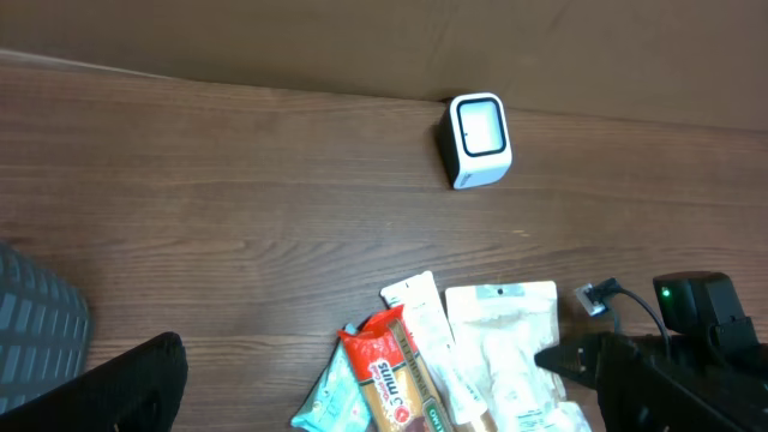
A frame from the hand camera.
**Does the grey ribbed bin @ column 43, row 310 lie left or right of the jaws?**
left

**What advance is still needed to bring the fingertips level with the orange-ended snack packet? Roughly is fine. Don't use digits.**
twenty-seven centimetres

